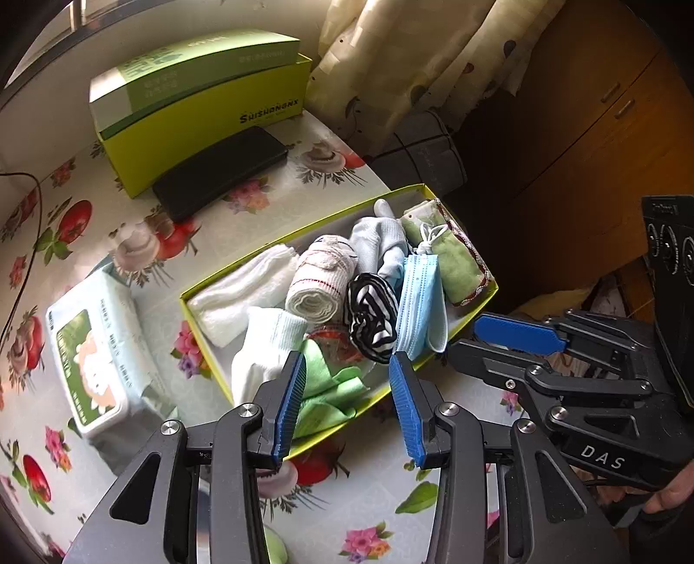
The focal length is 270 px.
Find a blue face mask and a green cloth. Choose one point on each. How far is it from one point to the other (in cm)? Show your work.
Blue face mask: at (423, 324), depth ~ 20.2 cm
Green cloth: at (331, 396), depth ~ 18.2 cm
Offset across the image ~ 8.7 cm
Depth offset = 20.2 - 18.2 = 2.0 cm
Distance = sqrt(offset across the image**2 + depth offset**2) = sqrt(8.7**2 + 2.0**2) = 8.9 cm
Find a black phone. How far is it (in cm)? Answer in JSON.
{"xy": [213, 171], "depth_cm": 25.9}
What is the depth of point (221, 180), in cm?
25.7
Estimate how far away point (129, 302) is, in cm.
18.4
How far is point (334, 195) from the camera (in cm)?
29.6
